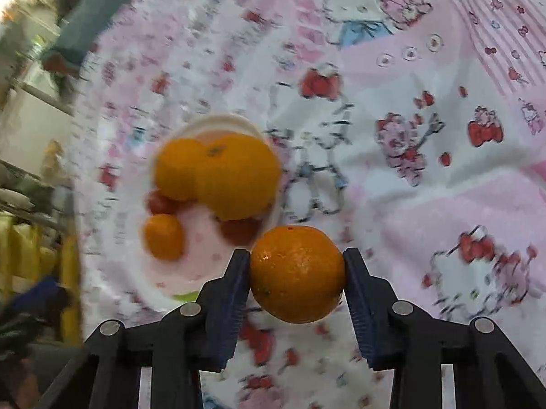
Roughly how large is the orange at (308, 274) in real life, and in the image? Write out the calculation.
True size ≈ 3.6 cm
Endpoints: (250, 274), (344, 274)
Apparent size = 344 - 250 = 94 px
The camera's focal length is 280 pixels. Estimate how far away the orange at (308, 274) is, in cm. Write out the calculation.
Distance from the camera = focal length × true size / apparent size = 280 × 3.6 / 94 = 10.7 cm
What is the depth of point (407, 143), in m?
0.18
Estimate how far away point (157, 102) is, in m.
0.35
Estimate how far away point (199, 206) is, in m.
0.27
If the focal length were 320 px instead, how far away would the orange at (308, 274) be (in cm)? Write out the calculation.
Distance from the camera = focal length × true size / apparent size = 320 × 3.6 / 94 = 12.3 cm
